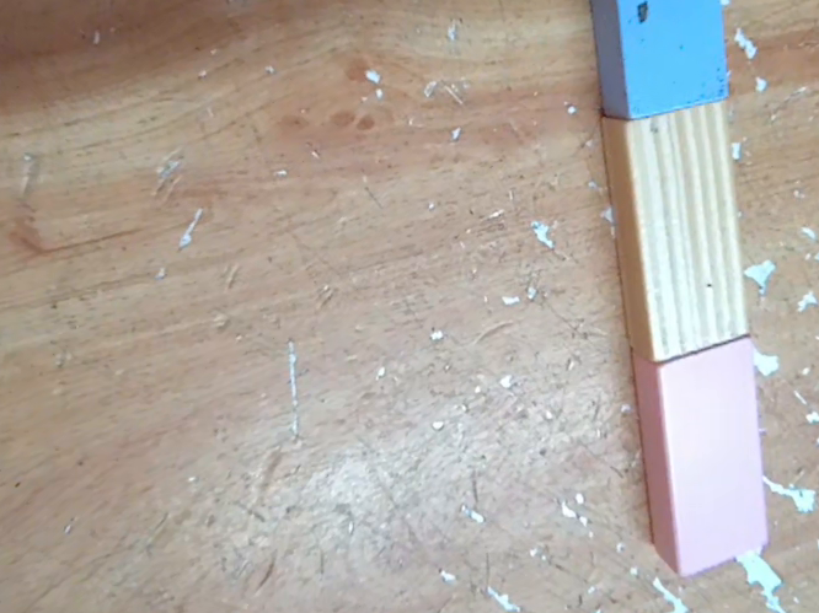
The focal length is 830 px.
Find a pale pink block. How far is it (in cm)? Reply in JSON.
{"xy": [702, 447], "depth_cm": 22.2}
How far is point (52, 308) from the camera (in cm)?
17.9
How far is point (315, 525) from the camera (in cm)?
20.6
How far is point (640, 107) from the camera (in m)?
0.200
